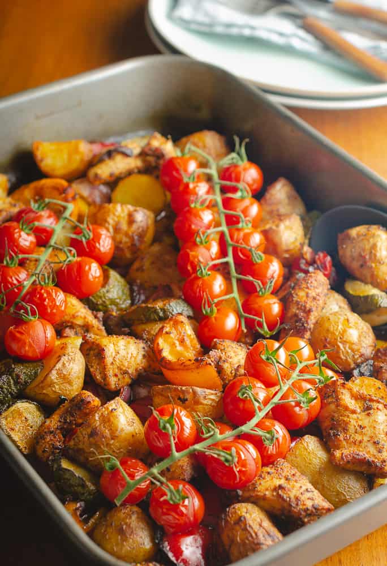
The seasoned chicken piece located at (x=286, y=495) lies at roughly 48.8cm from the camera.
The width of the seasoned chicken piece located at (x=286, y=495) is 2.5cm.
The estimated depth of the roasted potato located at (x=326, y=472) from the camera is 52.2cm.
